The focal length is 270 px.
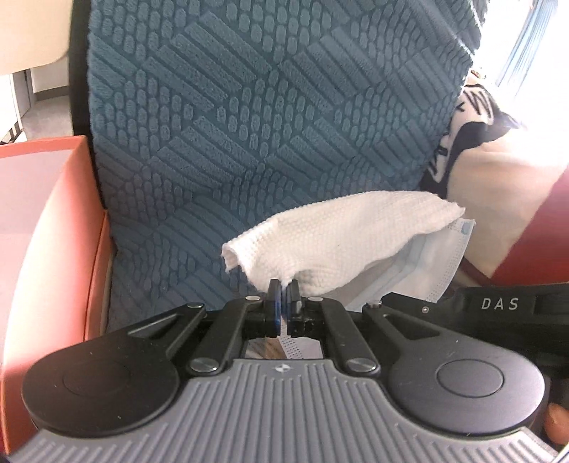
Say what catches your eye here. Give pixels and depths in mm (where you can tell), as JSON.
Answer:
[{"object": "light blue face mask", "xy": [437, 256]}, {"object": "white textured cloth", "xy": [341, 228], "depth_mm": 161}, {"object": "orange box", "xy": [46, 221]}, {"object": "black-and-white printed fabric", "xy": [466, 118], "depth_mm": 236}, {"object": "teal patterned cushion", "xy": [249, 107], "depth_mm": 183}]

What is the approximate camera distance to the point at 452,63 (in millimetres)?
193

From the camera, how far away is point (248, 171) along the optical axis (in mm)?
218

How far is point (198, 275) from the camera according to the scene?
230 millimetres

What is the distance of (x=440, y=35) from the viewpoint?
0.168m

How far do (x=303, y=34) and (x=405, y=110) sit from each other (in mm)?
126

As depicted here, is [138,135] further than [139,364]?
Yes

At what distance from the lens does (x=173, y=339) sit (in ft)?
0.227

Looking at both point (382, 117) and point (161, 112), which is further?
point (382, 117)

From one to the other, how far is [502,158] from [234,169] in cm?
26.8

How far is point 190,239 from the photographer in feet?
0.769

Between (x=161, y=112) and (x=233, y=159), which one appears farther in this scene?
(x=233, y=159)

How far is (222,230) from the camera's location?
24.0 cm

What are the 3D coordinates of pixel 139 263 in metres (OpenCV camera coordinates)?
(-0.134, 0.033, 0.221)

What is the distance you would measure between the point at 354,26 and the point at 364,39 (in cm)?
1.5

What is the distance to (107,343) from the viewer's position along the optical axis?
0.060 metres

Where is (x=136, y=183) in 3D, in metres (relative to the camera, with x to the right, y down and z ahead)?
(-0.124, -0.037, 0.196)

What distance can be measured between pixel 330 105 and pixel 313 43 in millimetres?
55
